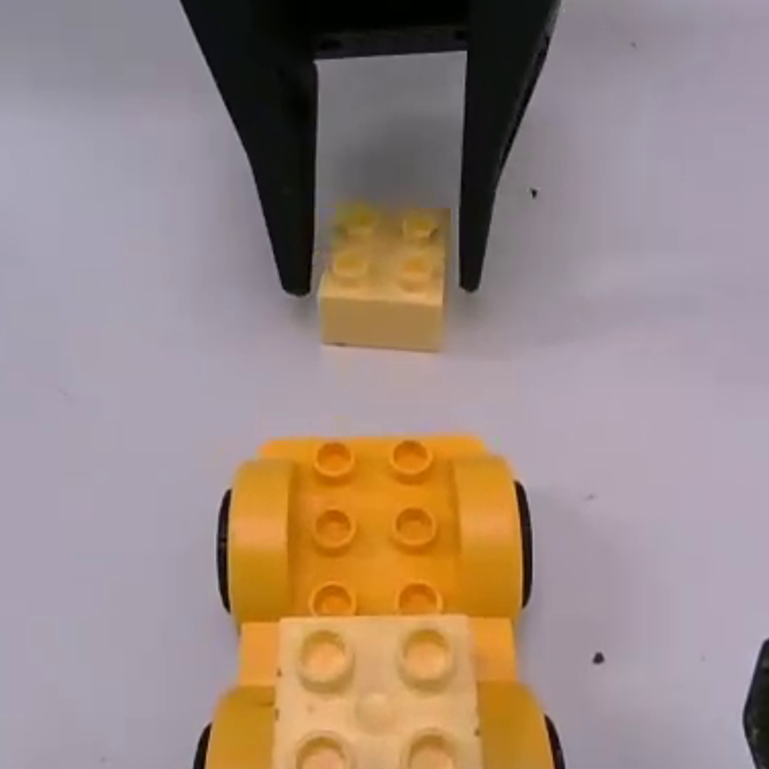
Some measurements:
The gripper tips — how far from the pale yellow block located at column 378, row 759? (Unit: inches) Approx. 1.1 in
